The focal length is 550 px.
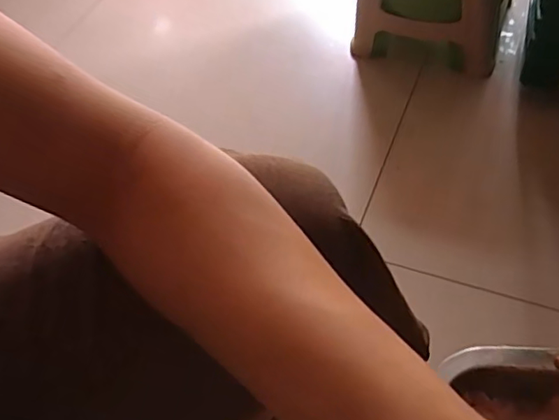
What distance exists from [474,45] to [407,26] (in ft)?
0.427

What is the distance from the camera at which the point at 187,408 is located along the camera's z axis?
1.458 feet

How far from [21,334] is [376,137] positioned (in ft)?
3.069

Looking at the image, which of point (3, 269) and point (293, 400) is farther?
point (3, 269)

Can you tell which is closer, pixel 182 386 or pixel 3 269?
pixel 3 269

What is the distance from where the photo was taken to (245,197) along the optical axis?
10.68 inches

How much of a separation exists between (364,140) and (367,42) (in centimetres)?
22.3

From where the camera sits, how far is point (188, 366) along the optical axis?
0.421 meters

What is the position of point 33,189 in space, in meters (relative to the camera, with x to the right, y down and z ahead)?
(-0.118, -0.011, 0.283)

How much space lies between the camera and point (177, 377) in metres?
0.423

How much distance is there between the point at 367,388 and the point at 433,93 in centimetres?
95.7

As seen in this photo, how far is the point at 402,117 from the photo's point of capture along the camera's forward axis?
113.7 cm

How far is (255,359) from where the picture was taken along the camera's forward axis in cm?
24.4

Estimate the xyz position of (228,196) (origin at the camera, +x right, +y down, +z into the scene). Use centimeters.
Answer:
(-2.4, -0.7, 27.0)

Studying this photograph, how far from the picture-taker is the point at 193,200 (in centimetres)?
26.8

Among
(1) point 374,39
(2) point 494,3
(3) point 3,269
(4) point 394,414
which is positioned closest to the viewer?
(4) point 394,414

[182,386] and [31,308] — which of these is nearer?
[31,308]

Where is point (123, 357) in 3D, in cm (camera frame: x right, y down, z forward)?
(-10.5, 10.1, 39.9)

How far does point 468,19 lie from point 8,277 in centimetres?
86.4

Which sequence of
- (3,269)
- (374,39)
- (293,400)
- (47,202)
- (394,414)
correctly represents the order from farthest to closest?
(374,39) → (3,269) → (47,202) → (293,400) → (394,414)

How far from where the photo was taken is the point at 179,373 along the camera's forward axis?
1.384 ft

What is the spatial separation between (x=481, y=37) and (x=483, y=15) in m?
0.047

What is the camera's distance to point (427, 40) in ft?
3.357
